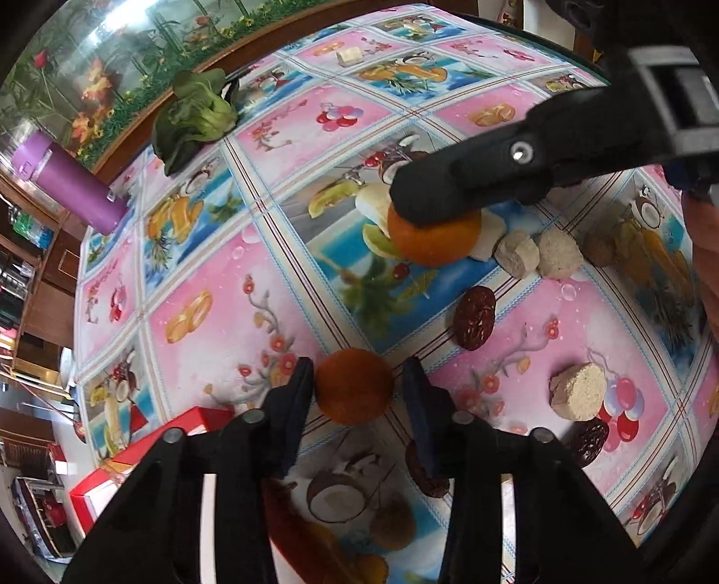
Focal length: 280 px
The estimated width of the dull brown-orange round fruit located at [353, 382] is 3.2 cm.
